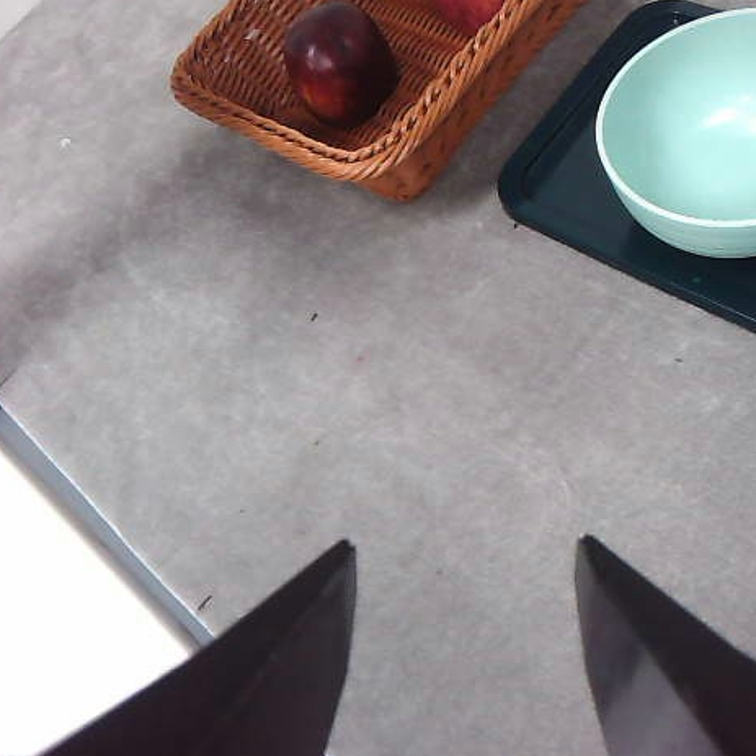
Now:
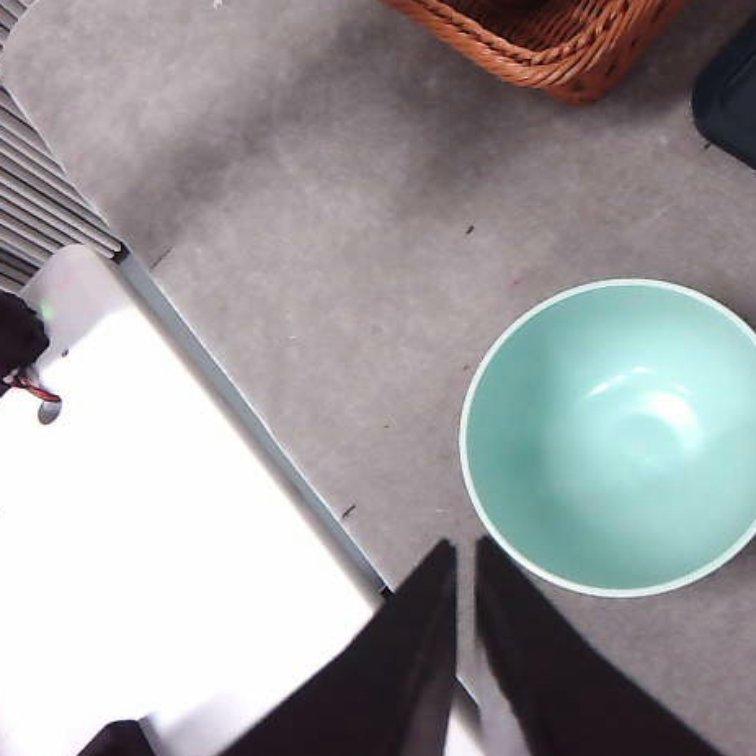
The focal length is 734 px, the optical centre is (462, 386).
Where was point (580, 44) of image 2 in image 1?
[389, 142]
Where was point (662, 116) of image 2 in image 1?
[475, 205]
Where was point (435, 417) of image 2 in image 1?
[289, 494]
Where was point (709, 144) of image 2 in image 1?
[517, 224]
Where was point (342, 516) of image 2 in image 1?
[198, 609]
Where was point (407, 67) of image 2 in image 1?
[248, 183]
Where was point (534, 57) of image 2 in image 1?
[350, 156]
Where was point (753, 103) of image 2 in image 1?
[549, 187]
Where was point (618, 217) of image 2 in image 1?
[446, 292]
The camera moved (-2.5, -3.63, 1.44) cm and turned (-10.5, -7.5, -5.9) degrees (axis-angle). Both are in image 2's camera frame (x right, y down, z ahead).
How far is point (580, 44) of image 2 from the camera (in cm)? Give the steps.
Same point in image 1: (389, 142)
Lens distortion: small
Corrected for the turn = (389, 142) rotated by (10.5, 7.5, 5.9) degrees = (518, -20)
Disparity in y = -20 - 44 = -64 px
Pixels from centre = -20 - 386 = -406 px
Depth = (focal length * move down - pixels from centre * move ahead) / disparity = (734 * (-3.63) - (-406) * 1.44) / (-64) = (-2664.42 - (-584.64)) / (-64) = -2079.78 / (-64) = 32.5 cm
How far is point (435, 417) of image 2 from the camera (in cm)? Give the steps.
Same point in image 1: (289, 494)
Lens distortion: small
Corrected for the turn = (289, 494) rotated by (10.5, 7.5, 5.9) degrees = (386, 345)
Disparity in y = 345 - 417 = -72 px
Pixels from centre = 345 - 386 = -41 px
Depth = (focal length * move down - pixels from centre * move ahead) / disparity = (734 * (-3.63) - (-41) * 1.44) / (-72) = (-2664.42 - (-59.04)) / (-72) = -2605.38 / (-72) = 36.2 cm
